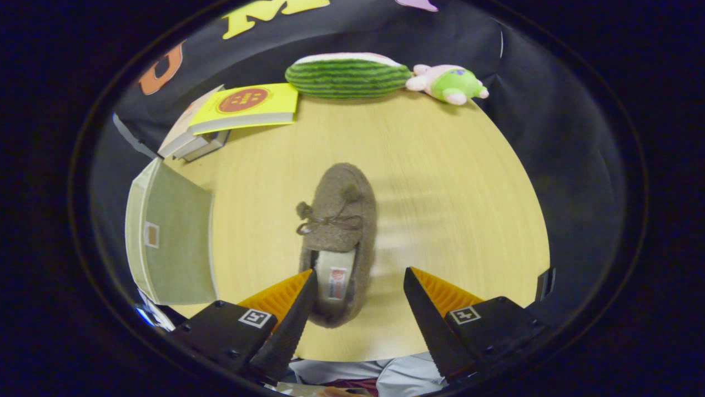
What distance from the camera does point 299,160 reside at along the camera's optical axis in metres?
0.325

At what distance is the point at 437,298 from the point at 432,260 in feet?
0.497

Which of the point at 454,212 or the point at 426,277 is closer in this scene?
the point at 426,277

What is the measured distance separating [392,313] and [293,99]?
1.717ft

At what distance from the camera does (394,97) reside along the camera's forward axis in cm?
39.3

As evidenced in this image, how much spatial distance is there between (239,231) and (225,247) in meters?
0.050

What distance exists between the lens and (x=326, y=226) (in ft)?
0.602

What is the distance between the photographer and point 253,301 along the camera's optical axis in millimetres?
87

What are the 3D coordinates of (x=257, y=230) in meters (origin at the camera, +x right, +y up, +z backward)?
(-0.161, -0.060, -0.274)

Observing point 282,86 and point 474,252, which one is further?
point 282,86

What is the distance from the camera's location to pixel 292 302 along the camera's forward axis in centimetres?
9.4

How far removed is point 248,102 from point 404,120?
1.211 feet

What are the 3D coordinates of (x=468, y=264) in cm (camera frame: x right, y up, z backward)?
(17.2, -11.0, -21.3)

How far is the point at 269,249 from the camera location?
25.8 centimetres

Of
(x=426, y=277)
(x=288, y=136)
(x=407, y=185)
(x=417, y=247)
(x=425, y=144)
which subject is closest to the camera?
(x=426, y=277)

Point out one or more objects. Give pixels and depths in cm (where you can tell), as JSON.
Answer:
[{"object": "pale green storage box", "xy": [174, 237]}, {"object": "wooden table", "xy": [441, 181], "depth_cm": 27.7}, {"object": "striped green watermelon plush", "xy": [346, 76], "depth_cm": 29.4}, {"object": "brown fuzzy slipper-type shoe", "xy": [340, 226], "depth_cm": 18.3}]

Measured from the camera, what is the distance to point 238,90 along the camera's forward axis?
343mm

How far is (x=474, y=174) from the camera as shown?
10.91 inches
